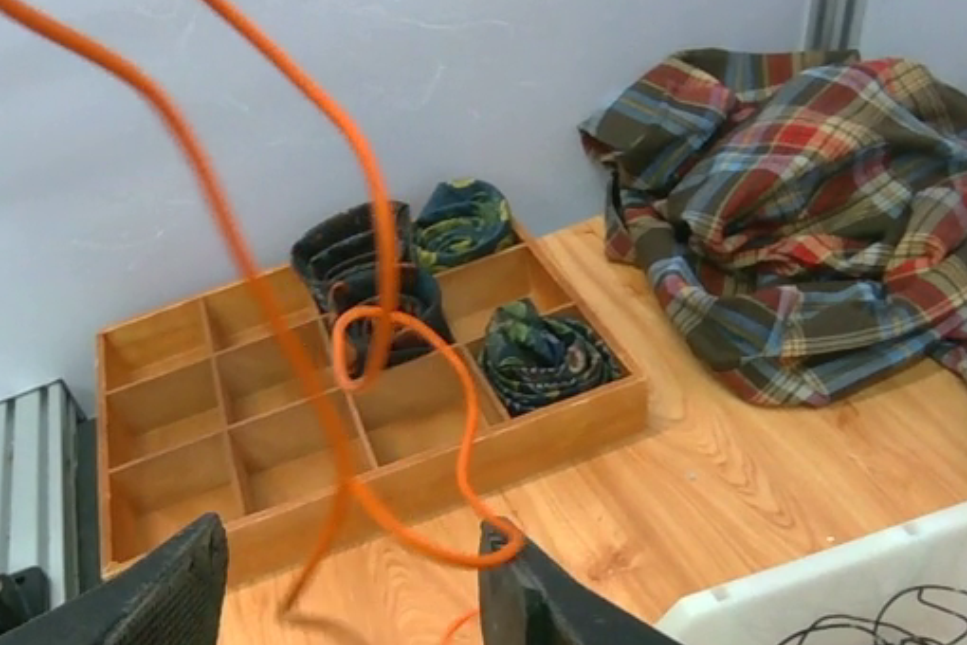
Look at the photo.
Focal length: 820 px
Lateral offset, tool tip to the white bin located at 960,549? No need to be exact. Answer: right: 0.26 m
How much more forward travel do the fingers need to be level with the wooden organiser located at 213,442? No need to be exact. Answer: 0.26 m
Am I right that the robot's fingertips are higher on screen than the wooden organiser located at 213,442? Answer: no
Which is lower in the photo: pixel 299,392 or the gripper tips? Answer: the gripper tips
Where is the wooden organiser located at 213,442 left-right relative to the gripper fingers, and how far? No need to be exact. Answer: left: 0.11 m
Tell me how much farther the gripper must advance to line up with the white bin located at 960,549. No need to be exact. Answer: 0.11 m
